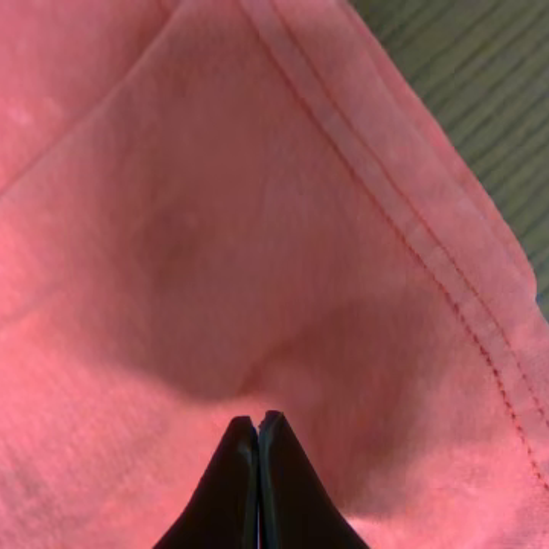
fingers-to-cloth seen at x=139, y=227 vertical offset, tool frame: up: 0.028 metres
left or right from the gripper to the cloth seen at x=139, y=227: left
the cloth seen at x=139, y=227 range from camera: 0.129 metres
